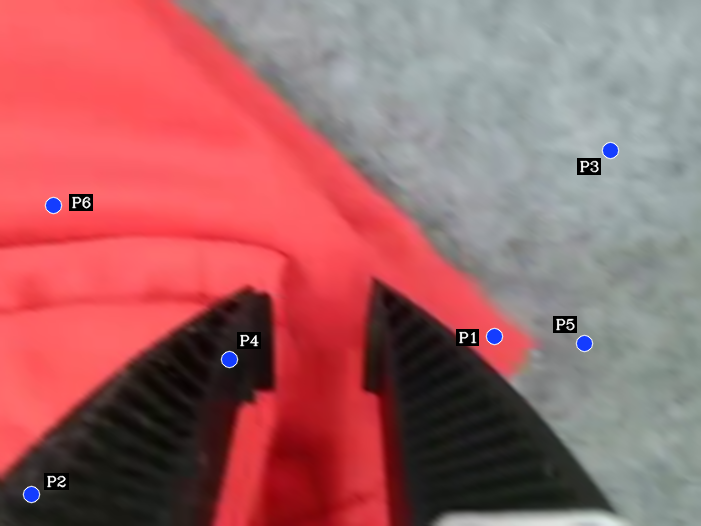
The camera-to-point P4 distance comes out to 11.3 centimetres.
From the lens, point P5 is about 20.2 centimetres away.
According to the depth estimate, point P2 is 8.4 centimetres from the camera.
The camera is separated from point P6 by 15.0 centimetres.
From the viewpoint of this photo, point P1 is 18.1 centimetres away.
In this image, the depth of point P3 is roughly 17.8 centimetres.
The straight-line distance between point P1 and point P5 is 3.4 centimetres.
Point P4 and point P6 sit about 6.2 centimetres from each other.
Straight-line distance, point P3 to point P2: 14.7 centimetres.
